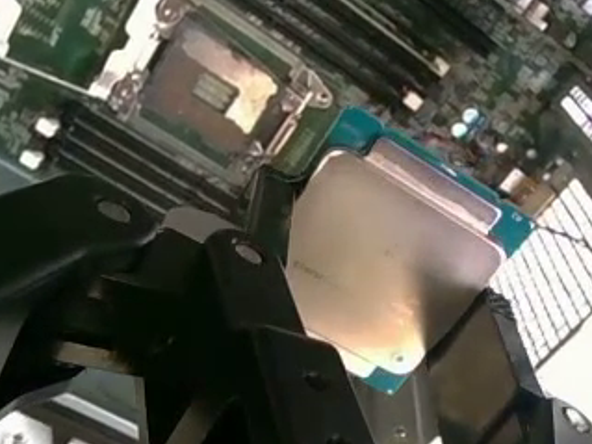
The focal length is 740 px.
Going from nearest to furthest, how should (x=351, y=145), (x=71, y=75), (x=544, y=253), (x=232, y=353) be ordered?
(x=232, y=353)
(x=351, y=145)
(x=544, y=253)
(x=71, y=75)

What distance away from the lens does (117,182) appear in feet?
1.331

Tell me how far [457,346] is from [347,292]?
0.083 feet

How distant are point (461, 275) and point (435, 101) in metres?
0.243

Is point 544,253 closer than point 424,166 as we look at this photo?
No

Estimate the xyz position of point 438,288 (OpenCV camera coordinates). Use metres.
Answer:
(0.028, 0.013, 0.140)

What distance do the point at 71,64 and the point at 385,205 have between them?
0.284 meters

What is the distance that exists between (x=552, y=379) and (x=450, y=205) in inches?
6.40

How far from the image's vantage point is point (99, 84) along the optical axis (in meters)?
0.372

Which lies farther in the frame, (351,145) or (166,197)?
(166,197)

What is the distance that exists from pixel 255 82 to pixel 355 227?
0.248 m

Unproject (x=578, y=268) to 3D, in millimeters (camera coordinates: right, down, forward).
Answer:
(116, 19, 294)

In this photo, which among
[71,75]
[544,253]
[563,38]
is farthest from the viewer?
[71,75]

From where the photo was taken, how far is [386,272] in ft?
0.463

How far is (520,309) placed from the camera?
320mm

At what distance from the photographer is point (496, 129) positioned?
378 millimetres

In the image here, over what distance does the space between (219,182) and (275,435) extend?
330 mm

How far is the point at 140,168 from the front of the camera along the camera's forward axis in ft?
1.307

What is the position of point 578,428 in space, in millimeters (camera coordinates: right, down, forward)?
(45, 33, 111)

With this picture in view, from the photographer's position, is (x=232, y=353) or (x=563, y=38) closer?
(x=232, y=353)

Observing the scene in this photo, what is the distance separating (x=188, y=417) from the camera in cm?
9.4

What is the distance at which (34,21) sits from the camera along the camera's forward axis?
371 mm

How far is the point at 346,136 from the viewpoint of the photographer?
0.134 m
